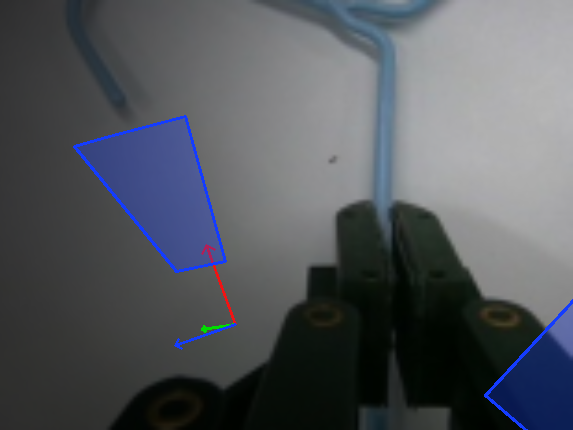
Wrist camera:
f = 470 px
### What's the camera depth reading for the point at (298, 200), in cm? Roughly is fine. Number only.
12

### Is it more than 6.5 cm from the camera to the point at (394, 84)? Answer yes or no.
yes

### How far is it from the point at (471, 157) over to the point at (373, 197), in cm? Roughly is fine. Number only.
3

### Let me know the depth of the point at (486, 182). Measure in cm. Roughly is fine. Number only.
11

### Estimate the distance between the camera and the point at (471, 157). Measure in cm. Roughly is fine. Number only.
12

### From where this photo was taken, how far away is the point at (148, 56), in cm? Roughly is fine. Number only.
15

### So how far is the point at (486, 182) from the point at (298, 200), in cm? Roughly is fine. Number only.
5

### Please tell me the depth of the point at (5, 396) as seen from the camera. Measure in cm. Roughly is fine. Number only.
12

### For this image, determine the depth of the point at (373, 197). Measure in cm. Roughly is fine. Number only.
12

